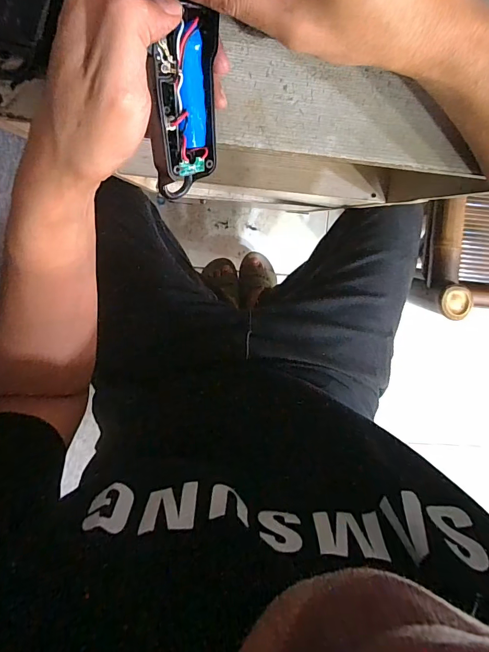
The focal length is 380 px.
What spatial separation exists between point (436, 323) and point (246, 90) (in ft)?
2.338

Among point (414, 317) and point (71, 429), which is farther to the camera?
point (414, 317)

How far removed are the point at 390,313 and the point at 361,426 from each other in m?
0.302

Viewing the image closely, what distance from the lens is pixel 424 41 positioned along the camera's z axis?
14.4 cm

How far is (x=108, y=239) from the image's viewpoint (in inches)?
24.38

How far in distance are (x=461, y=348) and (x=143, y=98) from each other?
0.637m

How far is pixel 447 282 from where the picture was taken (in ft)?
2.456

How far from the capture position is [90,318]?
0.342 metres

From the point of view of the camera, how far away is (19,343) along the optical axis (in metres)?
0.311

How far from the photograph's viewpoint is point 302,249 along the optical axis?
1.123 metres

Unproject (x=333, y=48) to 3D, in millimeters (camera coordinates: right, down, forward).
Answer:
(43, -133, 152)

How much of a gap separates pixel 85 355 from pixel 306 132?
0.273m

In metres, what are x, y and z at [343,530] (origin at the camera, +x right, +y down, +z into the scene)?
(0.067, 0.121, 0.288)

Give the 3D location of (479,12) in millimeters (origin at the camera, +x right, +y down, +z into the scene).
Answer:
(111, -147, 140)

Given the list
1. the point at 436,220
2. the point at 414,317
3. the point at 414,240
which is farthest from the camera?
the point at 414,317

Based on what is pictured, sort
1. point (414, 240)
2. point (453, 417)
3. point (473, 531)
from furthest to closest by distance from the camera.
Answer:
point (414, 240) → point (453, 417) → point (473, 531)

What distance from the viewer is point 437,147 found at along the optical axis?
0.234 metres

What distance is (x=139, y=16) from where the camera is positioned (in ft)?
0.451

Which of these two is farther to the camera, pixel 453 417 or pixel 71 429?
pixel 453 417

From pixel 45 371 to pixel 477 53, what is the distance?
1.198ft

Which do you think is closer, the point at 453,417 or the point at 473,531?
the point at 473,531

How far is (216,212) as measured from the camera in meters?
1.103

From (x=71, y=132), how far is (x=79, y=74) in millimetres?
27
